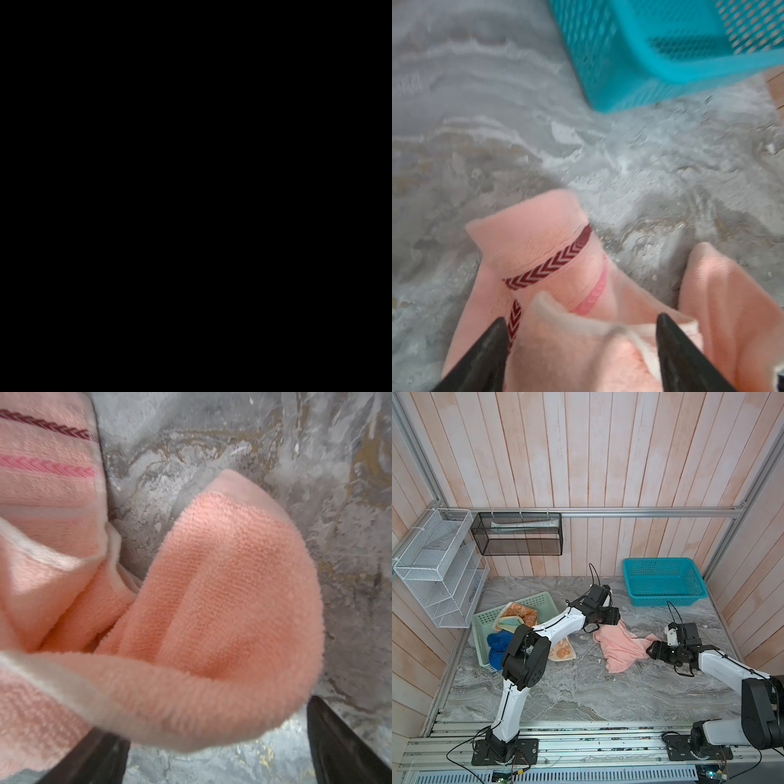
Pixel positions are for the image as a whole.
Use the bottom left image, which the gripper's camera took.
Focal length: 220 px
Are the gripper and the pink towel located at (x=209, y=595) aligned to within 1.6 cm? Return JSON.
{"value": false}

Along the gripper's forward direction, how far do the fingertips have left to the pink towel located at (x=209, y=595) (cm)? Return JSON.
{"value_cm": 2.4}

